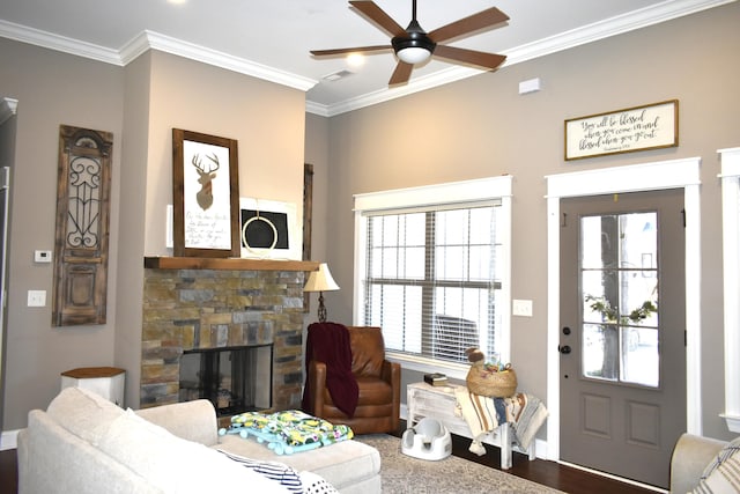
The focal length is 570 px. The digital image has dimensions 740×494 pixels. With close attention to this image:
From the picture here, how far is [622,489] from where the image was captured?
11.9 ft

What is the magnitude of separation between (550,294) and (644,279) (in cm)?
67

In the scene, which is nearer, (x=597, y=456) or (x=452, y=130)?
(x=597, y=456)

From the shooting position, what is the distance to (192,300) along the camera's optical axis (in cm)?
442

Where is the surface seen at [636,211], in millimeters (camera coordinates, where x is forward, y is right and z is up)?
(3799, 1786, 240)

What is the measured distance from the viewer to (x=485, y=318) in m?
4.67

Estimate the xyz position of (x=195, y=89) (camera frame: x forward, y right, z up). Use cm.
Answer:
(454, -139, 126)

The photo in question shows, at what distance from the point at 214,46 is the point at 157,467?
3.76 meters

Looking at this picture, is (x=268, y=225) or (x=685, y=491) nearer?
(x=685, y=491)

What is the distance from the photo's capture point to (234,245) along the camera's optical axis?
460 cm

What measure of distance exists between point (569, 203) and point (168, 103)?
10.3 ft

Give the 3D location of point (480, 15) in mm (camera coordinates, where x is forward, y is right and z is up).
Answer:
(2637, 514, 1075)

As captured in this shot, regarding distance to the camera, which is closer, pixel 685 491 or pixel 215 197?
pixel 685 491

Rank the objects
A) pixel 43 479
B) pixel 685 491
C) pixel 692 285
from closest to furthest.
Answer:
1. pixel 43 479
2. pixel 685 491
3. pixel 692 285

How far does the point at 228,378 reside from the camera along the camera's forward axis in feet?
16.0

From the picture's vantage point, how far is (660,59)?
3740 mm

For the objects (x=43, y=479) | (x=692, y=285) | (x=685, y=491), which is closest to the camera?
(x=43, y=479)

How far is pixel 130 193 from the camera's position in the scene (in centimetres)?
449

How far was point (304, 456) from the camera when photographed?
2.76 meters

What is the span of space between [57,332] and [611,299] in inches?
162

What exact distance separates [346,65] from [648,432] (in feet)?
11.8

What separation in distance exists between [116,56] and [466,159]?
3024mm

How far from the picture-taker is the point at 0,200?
14.6ft
